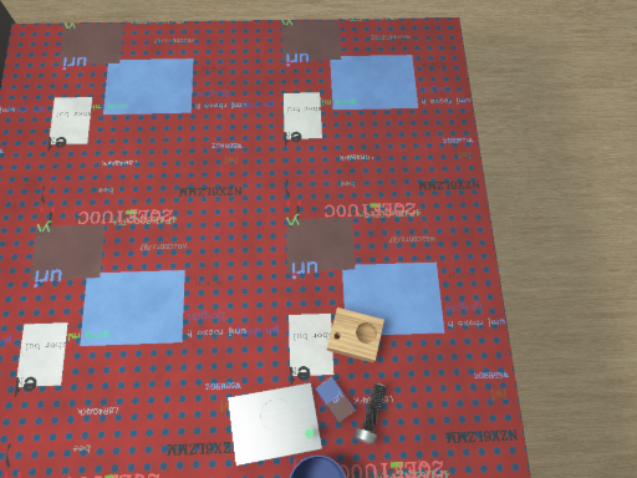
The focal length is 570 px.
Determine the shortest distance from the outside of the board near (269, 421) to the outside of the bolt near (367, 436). 4.7 centimeters.
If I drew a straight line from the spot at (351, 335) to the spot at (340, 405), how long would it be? 9.9 centimeters.
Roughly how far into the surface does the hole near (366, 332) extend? 2.1 centimeters.
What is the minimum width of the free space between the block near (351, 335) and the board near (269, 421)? 5.3 centimeters.
